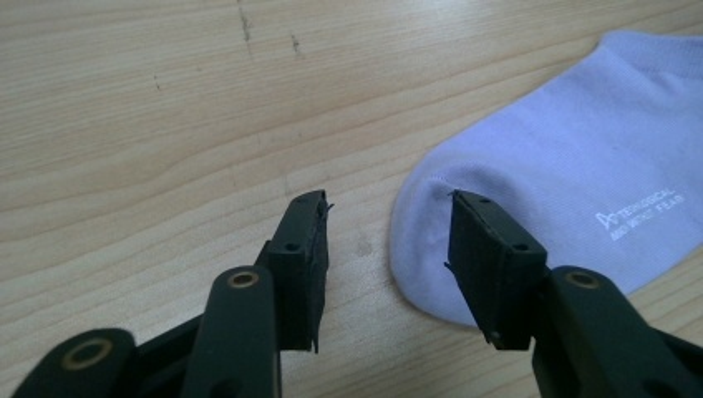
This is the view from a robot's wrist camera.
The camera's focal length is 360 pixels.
| the sock at <562, 181> depth | 0.138 m |
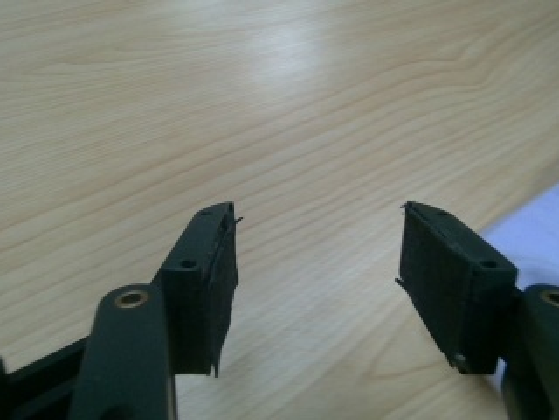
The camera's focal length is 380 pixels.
| point <528, 179> depth | 0.196 m |
